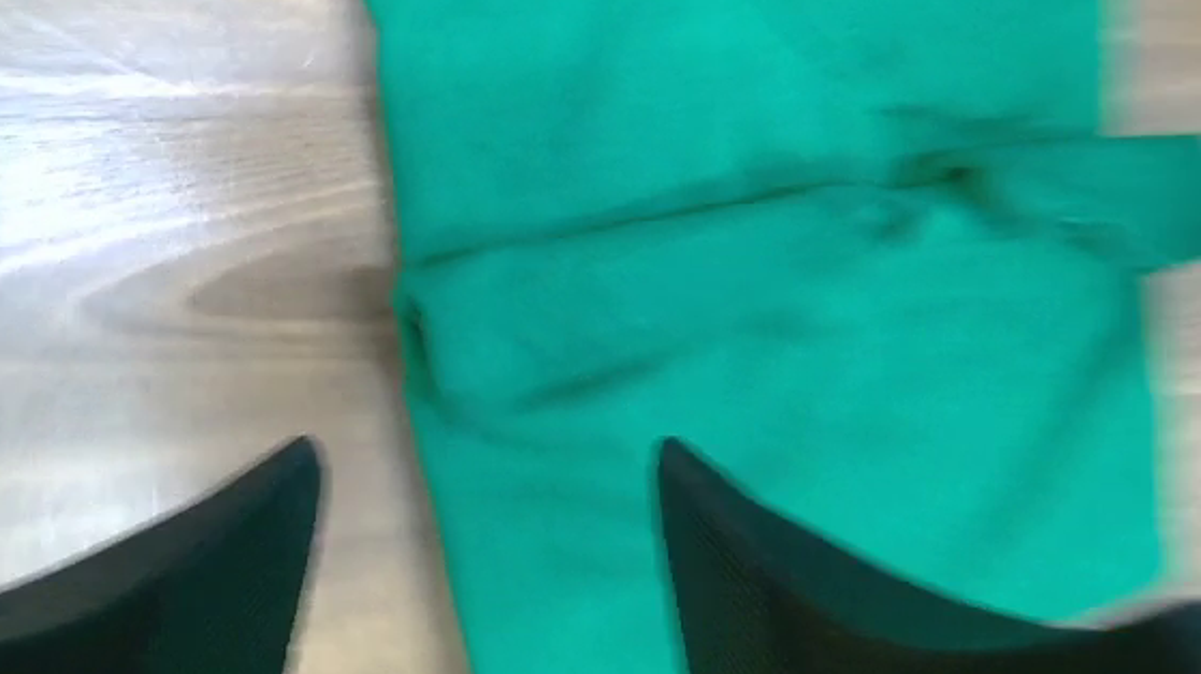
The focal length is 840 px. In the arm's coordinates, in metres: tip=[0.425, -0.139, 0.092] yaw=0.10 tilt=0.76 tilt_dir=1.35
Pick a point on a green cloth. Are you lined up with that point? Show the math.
Green cloth: at (759, 185)
Where the gripper would land if it went straight down: (419, 386)
Offset right in the picture ~ 0.091 m
Offset up in the picture ~ 0.050 m
Picture right, in the arm's axes = (cos(yaw), sin(yaw)) = (cos(0.10), sin(0.10)) = (0.995, 0.100)
Picture up, in the arm's axes = (-sin(yaw), cos(yaw)) = (-0.100, 0.995)
Move = offset right * picture right + offset up * picture up = 0.091 * (0.995, 0.100) + 0.050 * (-0.100, 0.995) = (0.086, 0.059) m
Target = tip + move = (0.425, -0.139) + (0.086, 0.059) = (0.511, -0.080) m
Distance to move = sqrt(0.086**2 + 0.059**2) = 0.104 m
Lined up (within 0.02 m)? 0.104 >= 0.02, so no
